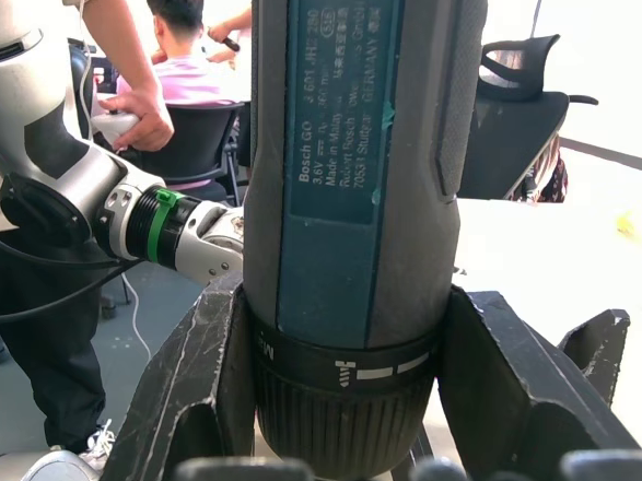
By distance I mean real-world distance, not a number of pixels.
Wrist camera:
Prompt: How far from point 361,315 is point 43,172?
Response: Roughly 293 mm.

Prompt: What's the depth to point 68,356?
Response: Roughly 850 mm.

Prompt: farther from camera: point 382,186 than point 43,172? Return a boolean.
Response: False

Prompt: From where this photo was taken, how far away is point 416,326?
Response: Roughly 72 mm.

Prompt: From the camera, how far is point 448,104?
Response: Roughly 62 mm.

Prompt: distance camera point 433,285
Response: Roughly 71 mm.

